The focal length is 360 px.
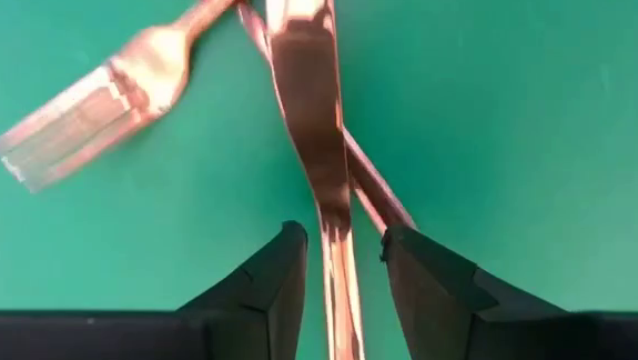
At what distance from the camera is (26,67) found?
0.11 m

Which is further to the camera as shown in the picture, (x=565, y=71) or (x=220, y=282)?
(x=565, y=71)

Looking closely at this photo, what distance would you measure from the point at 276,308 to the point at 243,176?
0.06 m

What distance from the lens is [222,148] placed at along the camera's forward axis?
0.383 ft

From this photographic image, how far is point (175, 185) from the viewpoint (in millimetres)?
120

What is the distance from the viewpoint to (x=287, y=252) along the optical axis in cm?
8.2

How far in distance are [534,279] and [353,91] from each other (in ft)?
0.30

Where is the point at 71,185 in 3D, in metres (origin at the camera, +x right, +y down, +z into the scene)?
(-0.084, 0.002, 0.120)

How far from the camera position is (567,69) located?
0.11 metres

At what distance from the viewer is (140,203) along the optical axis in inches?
4.78

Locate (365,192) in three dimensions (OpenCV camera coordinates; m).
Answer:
(0.015, 0.004, 0.114)

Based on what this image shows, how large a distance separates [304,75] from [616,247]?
120mm

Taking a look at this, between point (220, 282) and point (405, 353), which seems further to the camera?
point (405, 353)

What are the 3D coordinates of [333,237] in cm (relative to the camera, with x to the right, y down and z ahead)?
(0.5, 1.8, 11.6)

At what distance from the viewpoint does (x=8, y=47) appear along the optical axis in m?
0.11

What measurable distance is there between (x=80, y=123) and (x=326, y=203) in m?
0.08

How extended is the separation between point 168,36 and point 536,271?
14.3 cm

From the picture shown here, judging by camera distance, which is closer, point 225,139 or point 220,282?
point 220,282

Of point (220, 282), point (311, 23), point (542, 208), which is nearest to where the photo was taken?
point (220, 282)

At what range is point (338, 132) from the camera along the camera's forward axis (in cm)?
10.7

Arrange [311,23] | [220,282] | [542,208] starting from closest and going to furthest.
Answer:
[220,282] → [311,23] → [542,208]

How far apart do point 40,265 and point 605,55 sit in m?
0.20

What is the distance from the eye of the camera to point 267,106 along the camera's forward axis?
11.2cm
